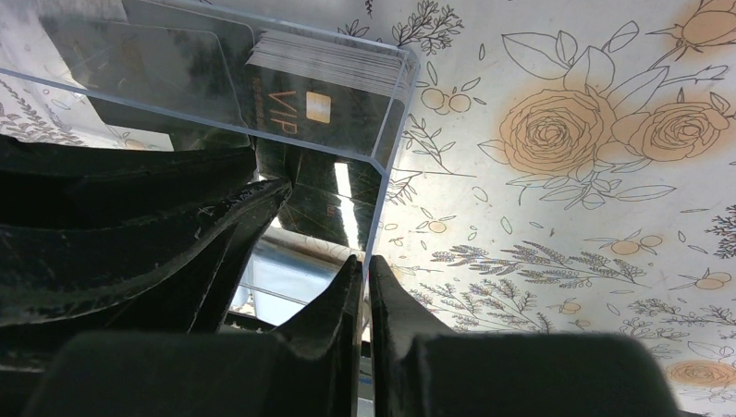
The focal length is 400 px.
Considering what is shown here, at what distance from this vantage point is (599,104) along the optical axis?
141 millimetres

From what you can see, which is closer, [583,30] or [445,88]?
[583,30]

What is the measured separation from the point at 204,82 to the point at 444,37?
102 mm

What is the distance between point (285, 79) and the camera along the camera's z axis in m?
0.13

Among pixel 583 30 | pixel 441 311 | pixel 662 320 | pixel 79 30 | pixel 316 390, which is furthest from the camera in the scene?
pixel 441 311

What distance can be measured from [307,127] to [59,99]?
6.41 inches

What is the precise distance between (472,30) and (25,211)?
0.14m

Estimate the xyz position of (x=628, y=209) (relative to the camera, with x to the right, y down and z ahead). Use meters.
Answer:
(0.113, 0.000, 0.172)

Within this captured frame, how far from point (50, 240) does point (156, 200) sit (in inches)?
2.14

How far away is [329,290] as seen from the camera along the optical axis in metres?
0.11

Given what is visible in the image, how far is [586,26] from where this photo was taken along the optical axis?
12.4 cm

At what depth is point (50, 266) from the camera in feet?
0.22

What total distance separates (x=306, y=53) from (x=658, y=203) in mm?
155

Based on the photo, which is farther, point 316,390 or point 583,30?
point 583,30

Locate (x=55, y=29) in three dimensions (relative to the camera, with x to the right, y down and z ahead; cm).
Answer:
(-13.8, -7.9, 17.6)

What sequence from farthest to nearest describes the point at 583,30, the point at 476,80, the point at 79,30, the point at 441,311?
1. the point at 441,311
2. the point at 79,30
3. the point at 476,80
4. the point at 583,30

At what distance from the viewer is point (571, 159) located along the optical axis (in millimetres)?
161

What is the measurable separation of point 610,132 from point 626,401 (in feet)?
0.47

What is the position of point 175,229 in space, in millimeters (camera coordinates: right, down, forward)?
(-51, 6, 104)

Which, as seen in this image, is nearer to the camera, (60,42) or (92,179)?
(92,179)

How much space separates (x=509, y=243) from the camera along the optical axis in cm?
20.7

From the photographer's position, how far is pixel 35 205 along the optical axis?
0.10 m

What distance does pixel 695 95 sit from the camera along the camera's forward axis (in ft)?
0.43
